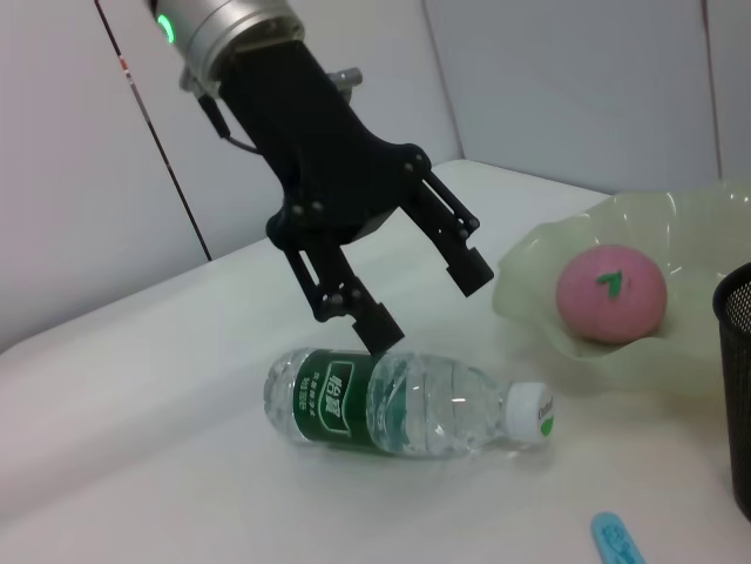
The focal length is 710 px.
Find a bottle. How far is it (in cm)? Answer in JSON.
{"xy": [405, 404], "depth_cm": 40.0}
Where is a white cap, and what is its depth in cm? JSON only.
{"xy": [530, 408], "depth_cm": 37.0}
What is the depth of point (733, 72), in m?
0.508
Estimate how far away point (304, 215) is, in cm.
32.5
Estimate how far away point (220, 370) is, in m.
0.591
